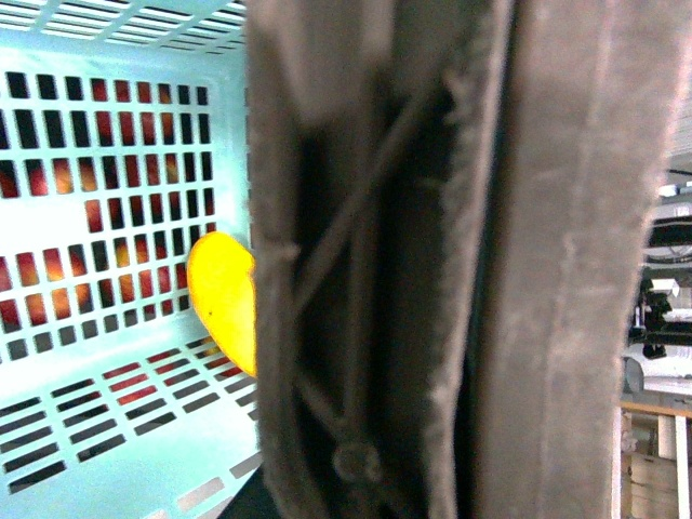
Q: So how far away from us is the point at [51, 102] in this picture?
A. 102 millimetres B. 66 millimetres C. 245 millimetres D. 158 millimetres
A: C
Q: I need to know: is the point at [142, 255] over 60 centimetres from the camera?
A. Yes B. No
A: B
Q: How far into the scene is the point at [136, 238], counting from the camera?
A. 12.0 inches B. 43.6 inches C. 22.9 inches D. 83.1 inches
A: A
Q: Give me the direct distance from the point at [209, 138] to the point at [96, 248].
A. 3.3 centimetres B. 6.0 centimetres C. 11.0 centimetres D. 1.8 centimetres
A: C
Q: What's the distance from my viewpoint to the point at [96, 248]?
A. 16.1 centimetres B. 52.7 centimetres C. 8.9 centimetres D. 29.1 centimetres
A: D
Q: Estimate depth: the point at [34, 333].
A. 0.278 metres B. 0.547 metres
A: A
